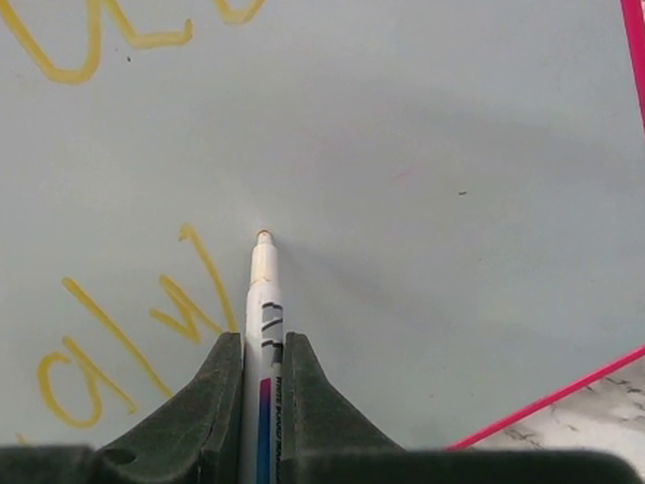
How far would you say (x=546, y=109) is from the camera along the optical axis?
190mm

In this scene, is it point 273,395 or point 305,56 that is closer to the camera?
point 273,395

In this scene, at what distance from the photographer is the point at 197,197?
0.582 feet

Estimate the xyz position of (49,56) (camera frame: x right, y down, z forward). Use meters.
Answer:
(-0.072, -0.049, 0.149)

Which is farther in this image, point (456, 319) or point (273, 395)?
point (456, 319)

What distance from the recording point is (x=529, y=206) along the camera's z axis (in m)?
0.207

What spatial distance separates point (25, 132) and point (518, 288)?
0.178m

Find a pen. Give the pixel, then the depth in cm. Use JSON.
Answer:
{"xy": [263, 285], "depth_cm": 15.9}

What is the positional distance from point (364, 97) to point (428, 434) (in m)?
0.156

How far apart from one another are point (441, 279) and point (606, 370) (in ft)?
0.349

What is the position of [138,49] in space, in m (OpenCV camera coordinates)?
(-0.049, -0.051, 0.153)

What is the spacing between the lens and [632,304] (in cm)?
24.5

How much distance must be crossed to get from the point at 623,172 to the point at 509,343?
0.078 metres

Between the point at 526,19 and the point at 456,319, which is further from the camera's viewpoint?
the point at 456,319

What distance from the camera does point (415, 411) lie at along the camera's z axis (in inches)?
9.69

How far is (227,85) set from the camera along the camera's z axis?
16.3cm

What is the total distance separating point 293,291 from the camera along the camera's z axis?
0.202m

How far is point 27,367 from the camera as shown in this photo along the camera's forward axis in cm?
19.5
